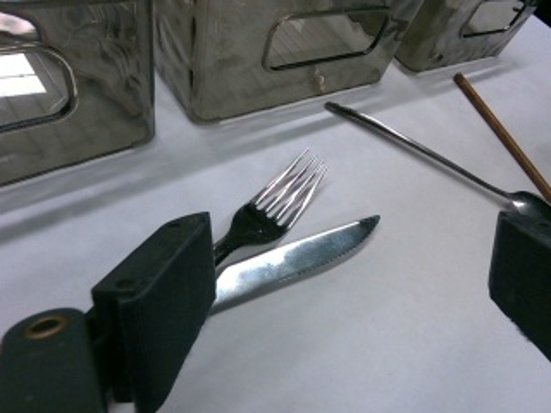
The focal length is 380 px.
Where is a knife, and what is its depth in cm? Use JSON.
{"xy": [303, 253], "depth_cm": 17.3}
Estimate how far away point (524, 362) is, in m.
0.182
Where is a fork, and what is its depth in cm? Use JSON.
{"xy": [276, 202], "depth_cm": 18.9}
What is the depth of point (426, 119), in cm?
27.3
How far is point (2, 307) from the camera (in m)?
0.128
